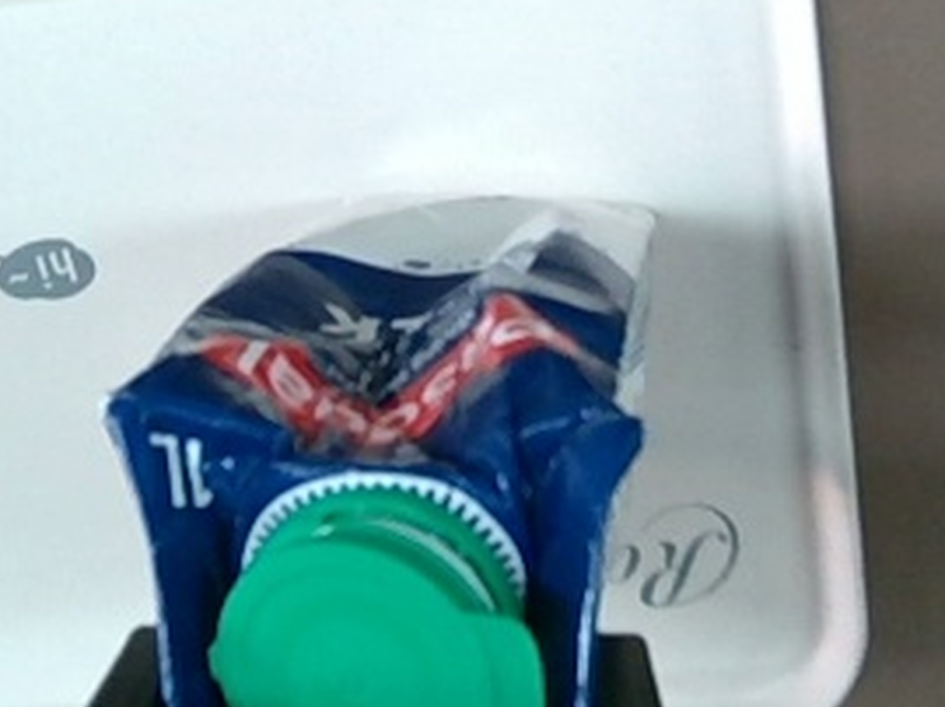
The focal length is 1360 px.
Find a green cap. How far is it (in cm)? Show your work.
Location: (379, 670)
Endpoints: (217, 677), (519, 617)
Size in the image = √((519 - 217)² + (677 - 617)²) = 308 px
Real size ≈ 3.1 cm
Depth = focal length × real size / size in the image = 1360 × 3.1 / 308 = 13.7 cm
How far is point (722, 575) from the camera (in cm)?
35.1
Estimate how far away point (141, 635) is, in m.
0.15
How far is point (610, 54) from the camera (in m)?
0.33
